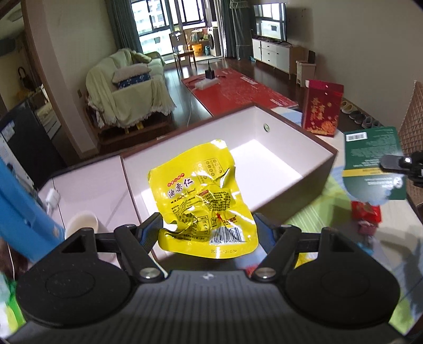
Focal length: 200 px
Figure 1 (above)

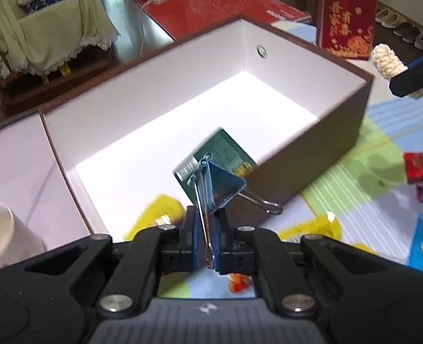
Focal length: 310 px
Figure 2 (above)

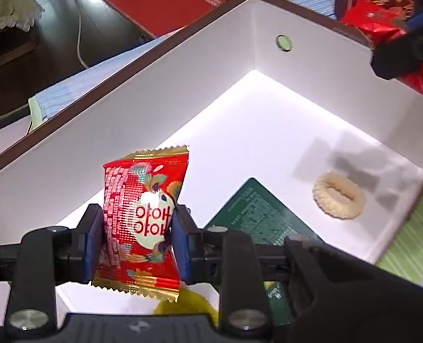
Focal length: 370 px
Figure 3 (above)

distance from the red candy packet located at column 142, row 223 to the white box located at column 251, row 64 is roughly 34 cm
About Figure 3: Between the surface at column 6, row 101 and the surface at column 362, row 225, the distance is 174 cm.
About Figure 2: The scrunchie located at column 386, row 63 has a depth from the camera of 22 cm.
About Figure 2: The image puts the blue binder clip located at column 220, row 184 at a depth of 14 cm.
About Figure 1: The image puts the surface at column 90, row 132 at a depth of 185 cm.
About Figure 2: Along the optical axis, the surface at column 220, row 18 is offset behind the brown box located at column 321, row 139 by 58 cm.
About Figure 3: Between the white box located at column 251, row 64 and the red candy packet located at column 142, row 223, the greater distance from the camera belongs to the white box.
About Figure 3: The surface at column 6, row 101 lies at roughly 160 cm from the camera.
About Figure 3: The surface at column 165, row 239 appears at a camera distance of 14 cm.
